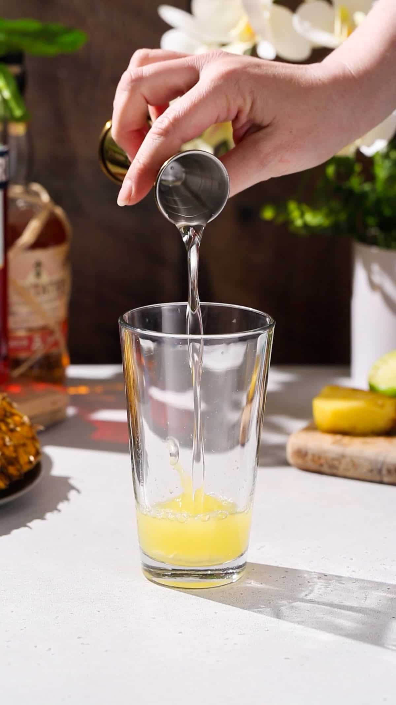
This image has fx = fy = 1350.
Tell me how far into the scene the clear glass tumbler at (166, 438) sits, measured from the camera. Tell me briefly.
Close to 735mm.
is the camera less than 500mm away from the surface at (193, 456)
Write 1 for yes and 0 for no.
0
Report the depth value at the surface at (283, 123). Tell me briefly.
797mm from the camera.
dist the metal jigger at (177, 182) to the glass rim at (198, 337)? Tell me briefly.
Around 98mm.
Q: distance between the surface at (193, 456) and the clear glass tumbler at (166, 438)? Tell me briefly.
About 18mm, straight-line.
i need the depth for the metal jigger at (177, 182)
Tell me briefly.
Looks like 753mm.
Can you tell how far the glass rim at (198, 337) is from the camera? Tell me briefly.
About 712mm from the camera.
